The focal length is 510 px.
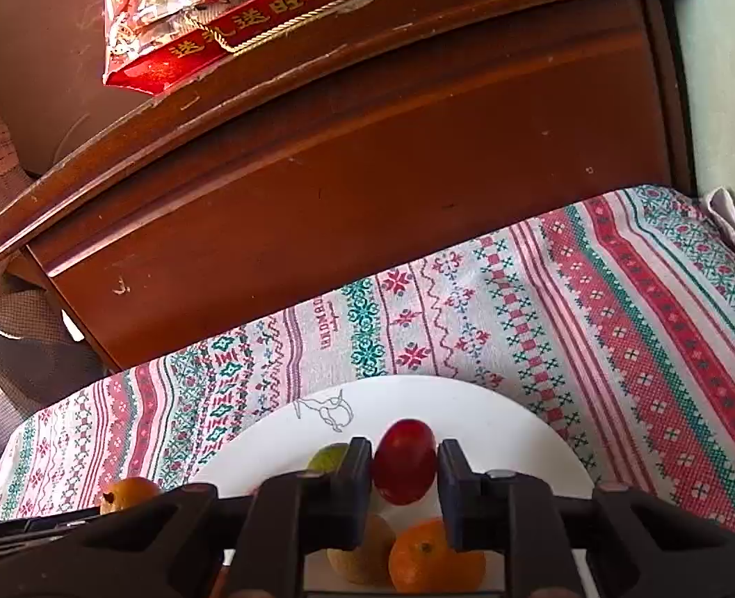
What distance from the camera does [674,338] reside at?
0.200 meters

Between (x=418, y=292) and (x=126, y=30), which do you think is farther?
(x=126, y=30)

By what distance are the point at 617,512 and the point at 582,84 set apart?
0.801ft

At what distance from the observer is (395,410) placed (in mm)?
227

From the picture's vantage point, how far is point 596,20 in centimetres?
22.4

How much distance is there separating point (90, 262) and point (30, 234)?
5.0 centimetres

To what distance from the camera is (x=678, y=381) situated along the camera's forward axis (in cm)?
18.5

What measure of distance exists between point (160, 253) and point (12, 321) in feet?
1.010

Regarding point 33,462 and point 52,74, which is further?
point 52,74

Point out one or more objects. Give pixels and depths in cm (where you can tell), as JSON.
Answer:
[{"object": "tangerine", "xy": [432, 557], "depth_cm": 14.8}, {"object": "green fruit", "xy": [329, 457]}, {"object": "plate", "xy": [478, 410], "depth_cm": 20.6}, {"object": "small red fruit", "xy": [404, 466], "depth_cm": 12.9}]

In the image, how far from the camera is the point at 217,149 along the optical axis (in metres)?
0.277

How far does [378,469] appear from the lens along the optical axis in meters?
0.131

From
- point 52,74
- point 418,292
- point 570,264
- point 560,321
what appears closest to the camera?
point 560,321

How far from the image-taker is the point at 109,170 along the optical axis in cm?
27.0

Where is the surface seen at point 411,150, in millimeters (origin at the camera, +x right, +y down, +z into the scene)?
(23, -82, 277)

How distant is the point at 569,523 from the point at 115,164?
0.288 metres

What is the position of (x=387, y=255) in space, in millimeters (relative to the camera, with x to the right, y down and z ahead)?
(12, -26, 317)

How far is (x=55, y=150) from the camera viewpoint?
0.698 meters
